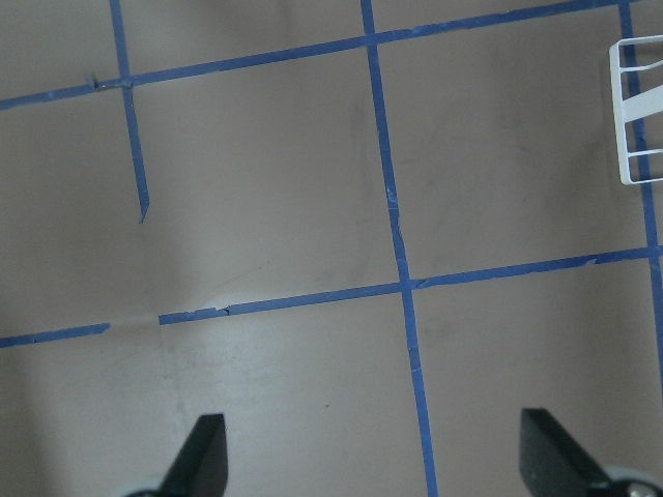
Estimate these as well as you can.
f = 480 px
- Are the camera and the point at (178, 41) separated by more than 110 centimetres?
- no
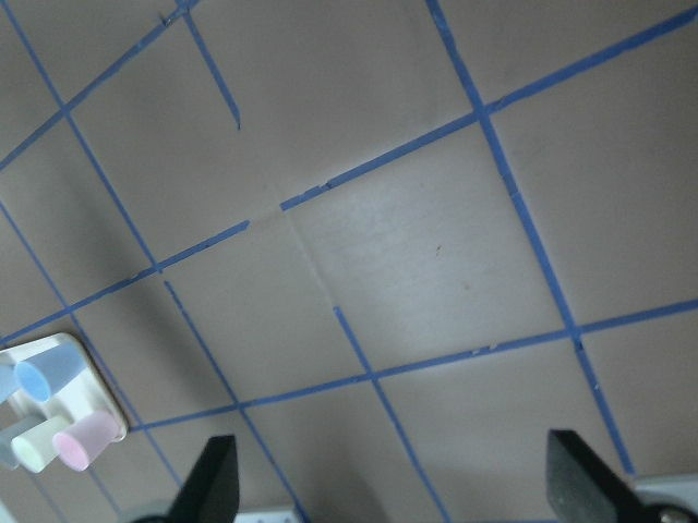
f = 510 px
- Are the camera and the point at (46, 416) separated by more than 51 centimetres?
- yes
